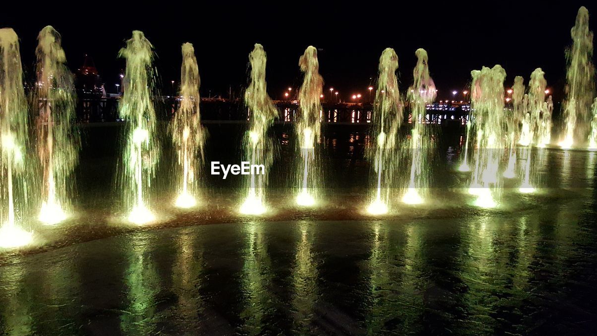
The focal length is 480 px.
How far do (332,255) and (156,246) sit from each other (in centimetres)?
281

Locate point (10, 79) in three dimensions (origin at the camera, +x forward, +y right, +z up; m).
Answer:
(8.47, -5.11, 1.57)

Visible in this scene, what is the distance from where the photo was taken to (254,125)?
1338cm

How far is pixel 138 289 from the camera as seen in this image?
5.85 meters

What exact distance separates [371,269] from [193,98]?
9644mm

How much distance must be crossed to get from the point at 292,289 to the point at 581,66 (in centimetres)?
3841

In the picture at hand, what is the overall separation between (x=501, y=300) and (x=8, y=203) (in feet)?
33.5

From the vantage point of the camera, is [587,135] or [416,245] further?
[587,135]

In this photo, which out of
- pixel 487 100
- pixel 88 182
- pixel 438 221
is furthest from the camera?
pixel 487 100

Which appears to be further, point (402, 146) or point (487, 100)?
point (402, 146)

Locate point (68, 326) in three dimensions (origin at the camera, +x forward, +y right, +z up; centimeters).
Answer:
(484, -232, -161)

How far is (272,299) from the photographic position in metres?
5.61

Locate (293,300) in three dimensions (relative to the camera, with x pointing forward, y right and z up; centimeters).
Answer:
(558, -6, -154)

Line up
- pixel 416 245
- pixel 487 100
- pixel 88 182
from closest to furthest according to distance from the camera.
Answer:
pixel 416 245 < pixel 88 182 < pixel 487 100

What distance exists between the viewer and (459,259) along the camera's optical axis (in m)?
7.24

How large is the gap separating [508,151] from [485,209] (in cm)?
1537

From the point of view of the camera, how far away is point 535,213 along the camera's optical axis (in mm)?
10583

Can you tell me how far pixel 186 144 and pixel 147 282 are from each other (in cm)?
1233

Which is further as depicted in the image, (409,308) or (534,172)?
(534,172)

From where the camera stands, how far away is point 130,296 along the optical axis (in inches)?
221

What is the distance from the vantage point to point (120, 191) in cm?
1235

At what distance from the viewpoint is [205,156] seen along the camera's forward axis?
22.1m

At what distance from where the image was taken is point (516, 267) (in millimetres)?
6950
